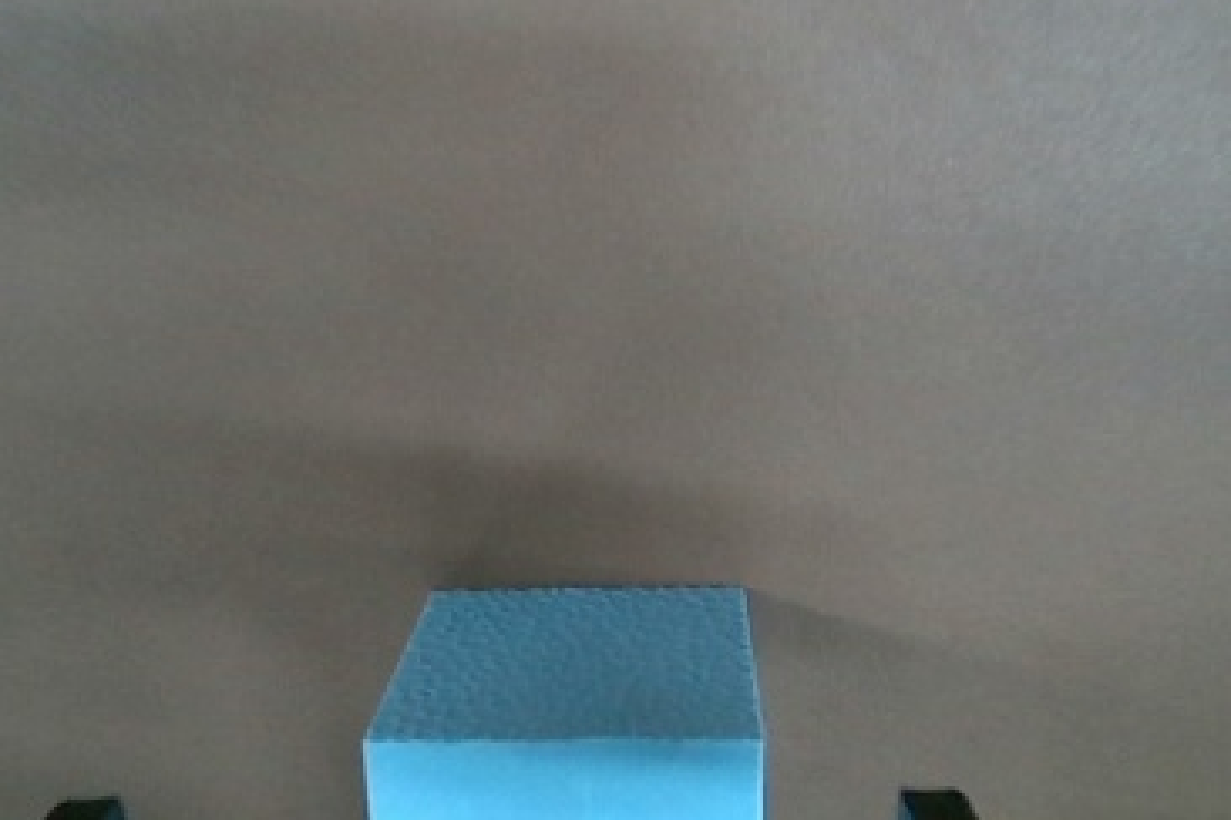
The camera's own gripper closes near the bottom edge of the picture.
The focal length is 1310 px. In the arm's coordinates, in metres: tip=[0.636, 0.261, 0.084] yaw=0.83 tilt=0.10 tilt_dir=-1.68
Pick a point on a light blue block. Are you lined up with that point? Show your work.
Light blue block: pixel (566, 741)
Where the gripper would land: (555, 653)
Error right in the picture ≈ 0.004 m
Error up in the picture ≈ -0.006 m
Picture right, in the arm's axes = (cos(yaw), sin(yaw)) = (cos(0.83), sin(0.83)) = (0.675, 0.738)
Picture up, in the arm's axes = (-sin(yaw), cos(yaw)) = (-0.738, 0.675)
Move = error right × picture right + error up × picture up = 0.004 × (0.675, 0.738) + (-0.006) × (-0.738, 0.675) = (0.007, -0.001) m
Goal = tip + move = (0.636, 0.261) + (0.007, -0.001) = (0.643, 0.260) m
Length of the move = √(0.007² + (-0.001)²) = 0.007 m
Lined up (within 0.02 m)? 0.007 < 0.02, so yes
